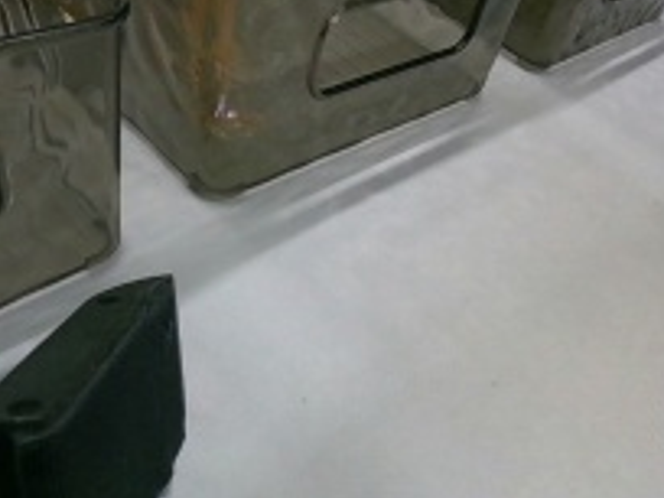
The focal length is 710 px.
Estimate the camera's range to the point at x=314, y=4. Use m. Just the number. 0.198
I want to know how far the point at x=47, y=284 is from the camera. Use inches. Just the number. 7.6
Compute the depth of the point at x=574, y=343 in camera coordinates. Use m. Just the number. 0.221
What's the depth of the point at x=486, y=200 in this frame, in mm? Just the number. 264
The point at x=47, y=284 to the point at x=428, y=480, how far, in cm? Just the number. 11.3
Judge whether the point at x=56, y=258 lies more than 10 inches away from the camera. no
